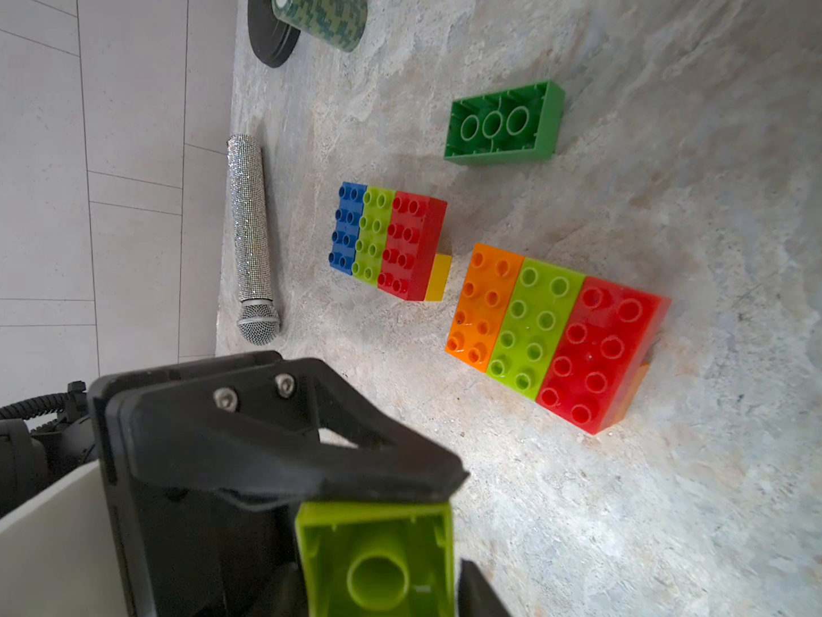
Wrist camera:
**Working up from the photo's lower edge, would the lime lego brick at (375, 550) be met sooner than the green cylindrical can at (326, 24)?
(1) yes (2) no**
(1)

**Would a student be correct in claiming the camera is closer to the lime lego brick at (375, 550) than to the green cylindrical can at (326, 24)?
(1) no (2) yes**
(2)

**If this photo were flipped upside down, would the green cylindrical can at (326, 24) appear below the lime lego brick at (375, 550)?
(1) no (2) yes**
(2)

